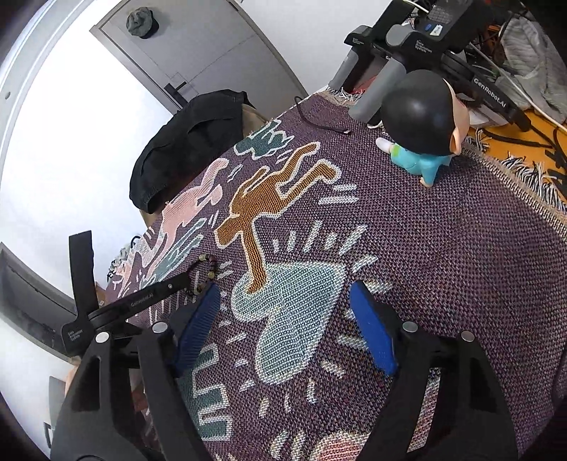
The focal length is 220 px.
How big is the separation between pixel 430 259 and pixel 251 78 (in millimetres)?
1714

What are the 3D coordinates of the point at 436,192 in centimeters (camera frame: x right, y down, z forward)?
(12.5, -2.9, 14.6)

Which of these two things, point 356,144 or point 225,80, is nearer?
point 356,144

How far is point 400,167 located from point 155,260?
454 millimetres

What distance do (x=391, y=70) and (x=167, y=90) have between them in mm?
1623

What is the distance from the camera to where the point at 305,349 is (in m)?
0.140

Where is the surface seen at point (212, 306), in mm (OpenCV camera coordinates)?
(-36, 40, 102)

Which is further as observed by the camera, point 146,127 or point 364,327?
point 146,127

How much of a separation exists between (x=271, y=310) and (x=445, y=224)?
0.515 ft

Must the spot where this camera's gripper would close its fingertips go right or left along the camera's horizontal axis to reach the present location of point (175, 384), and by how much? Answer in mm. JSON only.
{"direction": "left", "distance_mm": 34}

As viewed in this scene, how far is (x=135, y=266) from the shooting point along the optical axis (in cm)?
46.0

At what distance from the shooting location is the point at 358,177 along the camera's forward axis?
0.206m

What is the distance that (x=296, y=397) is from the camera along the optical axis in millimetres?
119

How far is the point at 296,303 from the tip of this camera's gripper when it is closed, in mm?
46

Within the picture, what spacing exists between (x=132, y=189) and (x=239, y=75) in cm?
123.1

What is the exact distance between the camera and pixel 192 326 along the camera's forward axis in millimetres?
78

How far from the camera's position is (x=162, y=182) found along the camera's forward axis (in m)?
0.584

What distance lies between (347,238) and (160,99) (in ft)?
5.542

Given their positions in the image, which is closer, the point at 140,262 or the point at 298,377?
the point at 298,377

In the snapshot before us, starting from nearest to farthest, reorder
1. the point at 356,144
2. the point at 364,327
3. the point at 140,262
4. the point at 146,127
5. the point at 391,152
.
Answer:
the point at 364,327 < the point at 391,152 < the point at 356,144 < the point at 140,262 < the point at 146,127

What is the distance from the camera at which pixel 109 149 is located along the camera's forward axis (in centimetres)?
124.4

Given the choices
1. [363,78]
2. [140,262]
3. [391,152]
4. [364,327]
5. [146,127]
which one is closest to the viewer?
[364,327]

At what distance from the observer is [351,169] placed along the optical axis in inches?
8.56

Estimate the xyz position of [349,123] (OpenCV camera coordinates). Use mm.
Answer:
(91, -143, 268)

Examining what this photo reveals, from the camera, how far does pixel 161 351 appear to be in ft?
0.195

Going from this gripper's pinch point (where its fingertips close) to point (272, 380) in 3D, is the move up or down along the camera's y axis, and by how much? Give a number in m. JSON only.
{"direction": "down", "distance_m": 0.081}

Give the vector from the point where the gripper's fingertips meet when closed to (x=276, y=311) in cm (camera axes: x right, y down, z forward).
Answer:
(-0.7, 3.4, 4.5)
